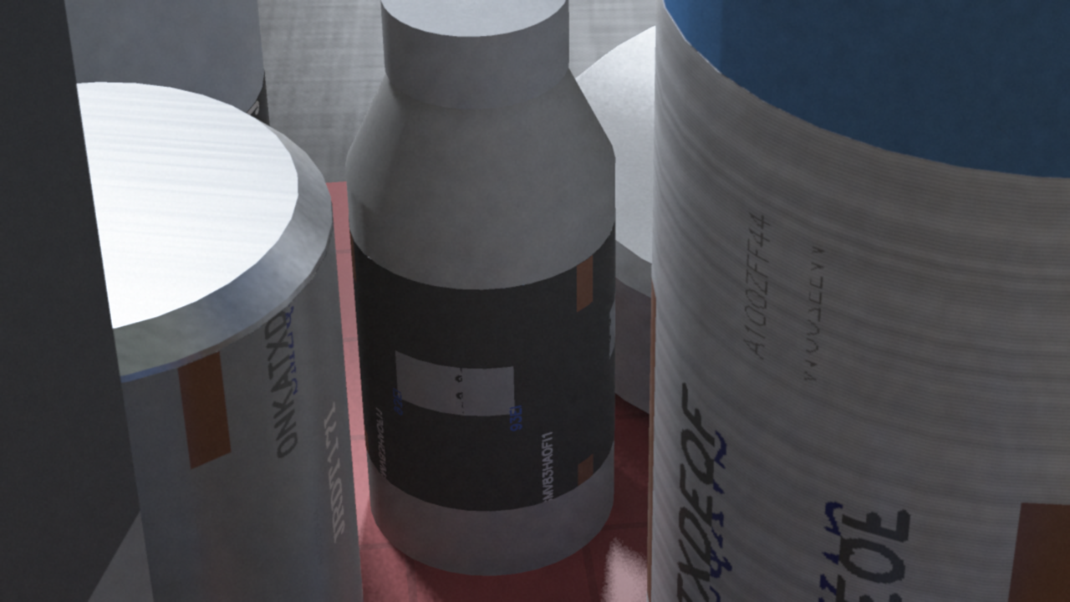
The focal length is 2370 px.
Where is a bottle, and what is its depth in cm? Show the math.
Position in the image: (484, 288)
Endpoints: (354, 288), (614, 288)
Span in the image = 614 - 354 = 260 px
Real span ≈ 4.4 cm
Depth = focal length * real span / span in the image = 2370 * 4.4 / 260 = 40.1 cm
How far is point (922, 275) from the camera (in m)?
0.25
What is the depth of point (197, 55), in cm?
36.7
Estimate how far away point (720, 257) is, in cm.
26.6
